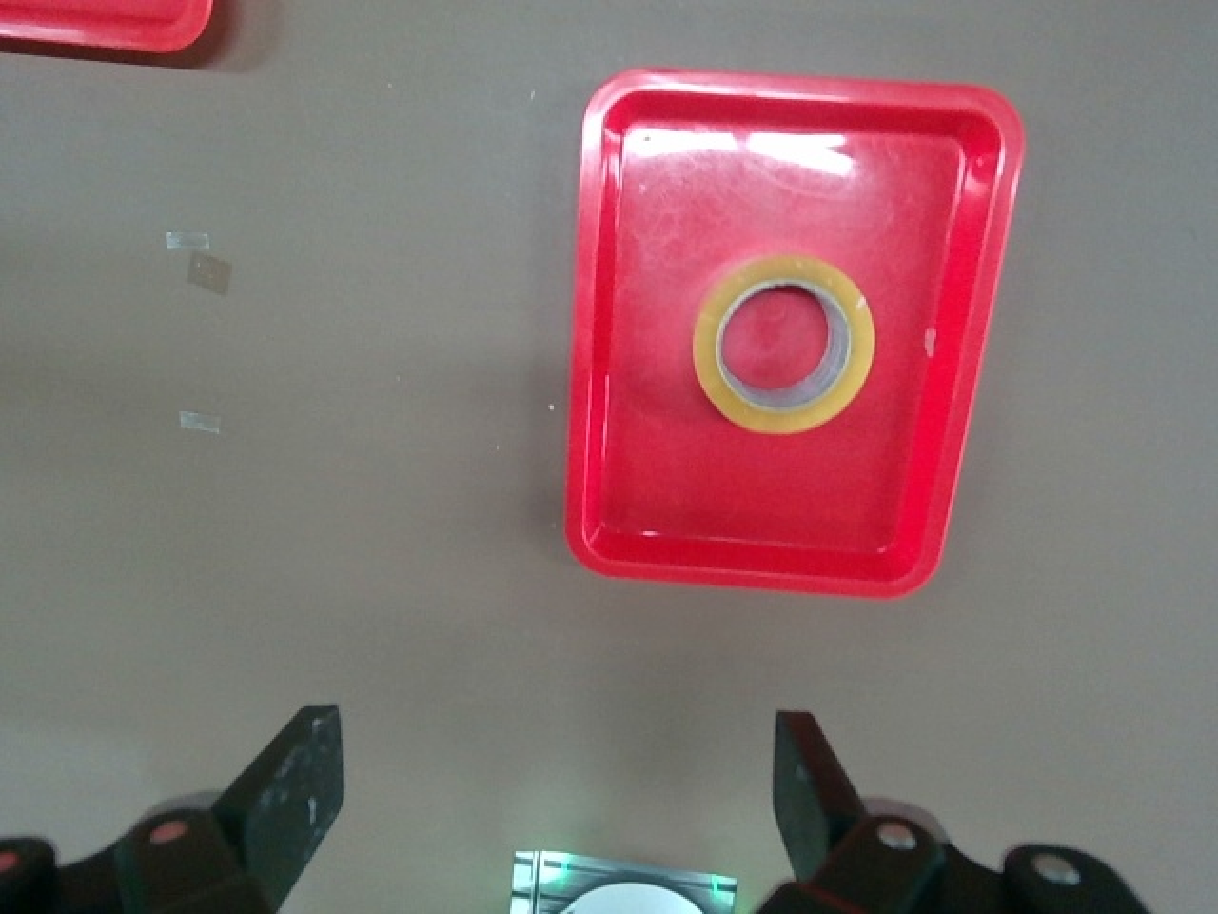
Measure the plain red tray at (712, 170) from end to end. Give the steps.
Physical span ≈ 32.9 cm
Edge pixels: (775, 588), (807, 78)
Apparent span = √((807 − 775)² + (588 − 78)²) = 511 px
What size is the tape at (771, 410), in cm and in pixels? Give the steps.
Physical span ≈ 11.1 cm
Edge pixels: (693, 344), (874, 344)
Apparent span = 874 − 693 = 181 px
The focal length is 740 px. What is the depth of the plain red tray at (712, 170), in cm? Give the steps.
Depth = focal length × physical span ÷ apparent span = 740 × 32.9 ÷ 511 = 47.6 cm
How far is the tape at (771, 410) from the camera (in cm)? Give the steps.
Depth = focal length × physical span ÷ apparent span = 740 × 11.1 ÷ 181 = 45.4 cm
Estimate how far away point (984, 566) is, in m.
0.539
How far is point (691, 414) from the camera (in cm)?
52.2
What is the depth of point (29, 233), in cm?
51.6
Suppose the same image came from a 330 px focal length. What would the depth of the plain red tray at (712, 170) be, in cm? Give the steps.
Depth = focal length × physical span ÷ apparent span = 330 × 32.9 ÷ 511 = 21.2 cm
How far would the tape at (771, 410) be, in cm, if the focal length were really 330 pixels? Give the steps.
Depth = focal length × physical span ÷ apparent span = 330 × 11.1 ÷ 181 = 20.2 cm
